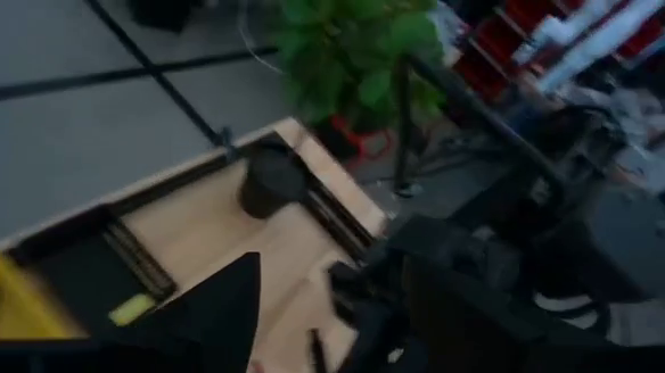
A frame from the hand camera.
Q: Lateral shift needed to align the end effector with the slotted yellow bin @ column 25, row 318 (m)?
A: 0.310 m to the left
Q: Tell me the sideways distance I'd have to cover to line up with the yellow eraser. Give it in m.
A: 0.221 m to the left
Q: Range to the yellow eraser (m)?
A: Approx. 0.471 m
Q: How far do you have to raise or lower the gripper, in its own frame, to point straight at the slotted yellow bin (m)?
A: 0.192 m down
Q: How much approach distance remains between the fingertips and the slotted yellow bin (m)?
A: Approx. 0.232 m
